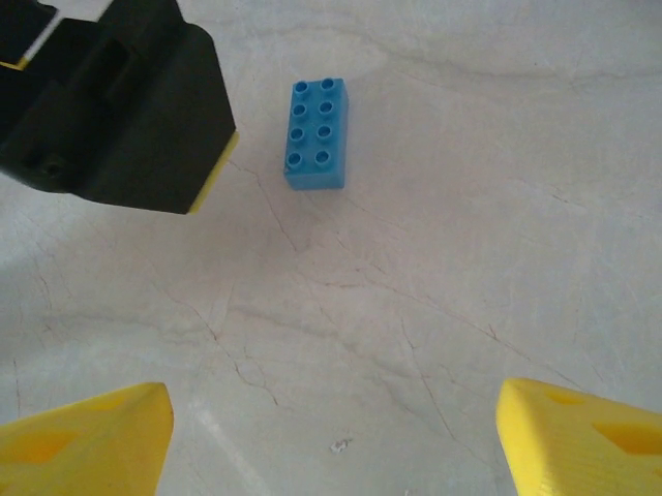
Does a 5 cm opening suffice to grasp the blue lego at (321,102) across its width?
Yes.
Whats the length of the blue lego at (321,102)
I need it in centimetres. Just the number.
6.7
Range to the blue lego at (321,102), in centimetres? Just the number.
23.5
